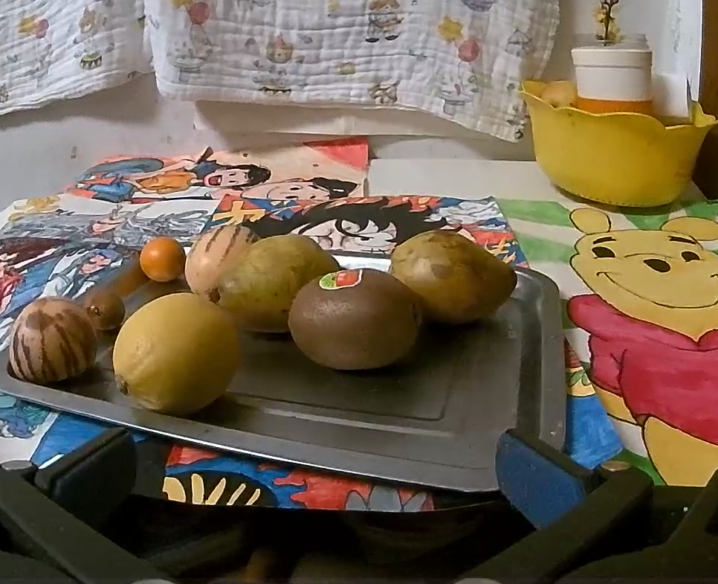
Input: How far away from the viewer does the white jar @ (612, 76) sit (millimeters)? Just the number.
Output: 458
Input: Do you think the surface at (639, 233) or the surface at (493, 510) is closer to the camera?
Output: surface at (493, 510)
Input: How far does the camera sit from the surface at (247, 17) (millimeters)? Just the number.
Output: 569
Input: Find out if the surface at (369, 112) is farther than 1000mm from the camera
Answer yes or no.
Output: No.
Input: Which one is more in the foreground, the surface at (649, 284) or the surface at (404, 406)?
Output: surface at (404, 406)
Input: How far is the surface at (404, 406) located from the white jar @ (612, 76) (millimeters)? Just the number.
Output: 391
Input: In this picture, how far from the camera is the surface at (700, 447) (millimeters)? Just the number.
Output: 221
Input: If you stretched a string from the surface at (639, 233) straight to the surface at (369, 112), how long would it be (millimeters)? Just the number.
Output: 338
